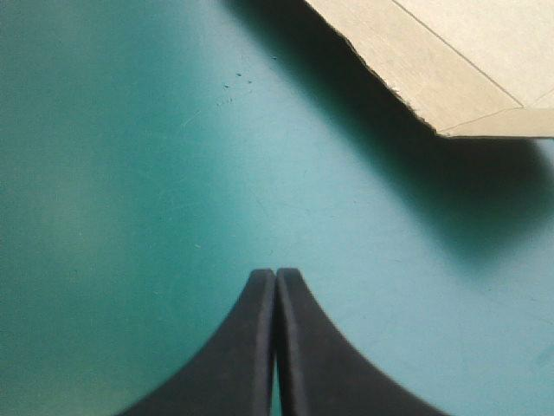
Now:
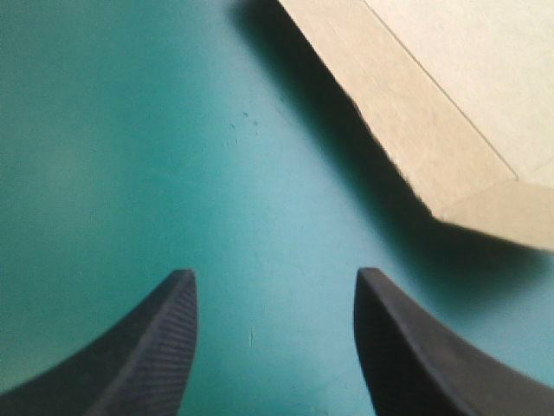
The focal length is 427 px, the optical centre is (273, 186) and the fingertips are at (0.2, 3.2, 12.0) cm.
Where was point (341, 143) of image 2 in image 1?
[337, 92]
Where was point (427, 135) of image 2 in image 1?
[425, 69]
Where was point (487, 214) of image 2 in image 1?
[495, 126]
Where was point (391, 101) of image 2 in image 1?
[385, 40]
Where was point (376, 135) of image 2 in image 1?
[373, 67]
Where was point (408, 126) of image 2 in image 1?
[404, 60]
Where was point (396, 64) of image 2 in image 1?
[388, 12]
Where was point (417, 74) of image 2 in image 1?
[409, 20]
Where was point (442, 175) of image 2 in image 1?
[444, 101]
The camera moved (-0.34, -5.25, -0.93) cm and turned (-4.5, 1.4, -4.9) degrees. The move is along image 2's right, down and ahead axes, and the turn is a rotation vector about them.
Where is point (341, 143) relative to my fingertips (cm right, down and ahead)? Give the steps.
Match in image 1: (337, 92)
Lens distortion: small
Corrected for the turn = (337, 92) rotated by (4.5, -1.4, 4.9) degrees = (337, 62)
Disparity in y = 62 - 143 = -81 px
Pixels from centre = 62 - 186 = -124 px
Depth = (focal length * move down - pixels from centre * move ahead) / disparity = (427 * (-5.25) - (-124) * (-0.93)) / (-81) = (-2241.75 - 115.32) / (-81) = -2357.07 / (-81) = 29.1 cm
Right of the camera = (x - centre x) * depth / focal length = (341 - 273) * 29.1 / 427 = 4.6 cm
Down from the camera = (y - centre y) * depth / focal length = (143 - 186) * 29.1 / 427 = -2.9 cm
From the fingertips = (right, down, depth) - fingertips = (4.6, -2.9, 29.1) - (0.2, 3.2, 12.0) = (4.4, -6.1, 17.1) cm
Is that point where the fingertips would close? no
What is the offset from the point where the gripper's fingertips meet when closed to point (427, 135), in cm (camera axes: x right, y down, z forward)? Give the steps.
Match in image 1: (425, 69)
Lens distortion: small
Corrected for the turn = (425, 69) rotated by (4.5, -1.4, 4.9) degrees = (428, 47)
Disparity in y = 47 - 135 = -88 px
Pixels from centre = 47 - 186 = -139 px
Depth = (focal length * move down - pixels from centre * move ahead) / disparity = (427 * (-5.25) - (-139) * (-0.93)) / (-88) = (-2241.75 - 129.27) / (-88) = -2371.02 / (-88) = 26.9 cm
Right of the camera = (x - centre x) * depth / focal length = (427 - 273) * 26.9 / 427 = 9.7 cm
Down from the camera = (y - centre y) * depth / focal length = (135 - 186) * 26.9 / 427 = -3.2 cm
From the fingertips = (right, down, depth) - fingertips = (9.7, -3.2, 26.9) - (0.2, 3.2, 12.0) = (9.5, -6.4, 14.9) cm
Is that point where the fingertips would close? no
